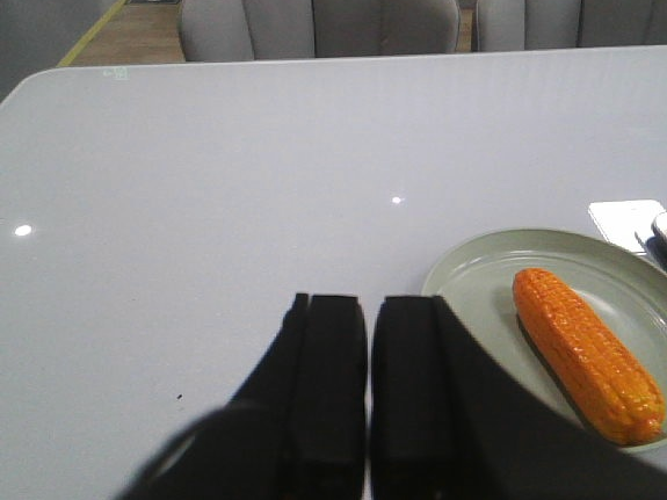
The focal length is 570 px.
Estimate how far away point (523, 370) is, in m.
0.386
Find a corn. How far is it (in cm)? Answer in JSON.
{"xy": [604, 379], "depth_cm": 33.6}
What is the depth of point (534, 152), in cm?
63.7
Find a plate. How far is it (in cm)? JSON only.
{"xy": [661, 324], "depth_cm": 41.4}
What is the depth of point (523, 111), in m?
0.715
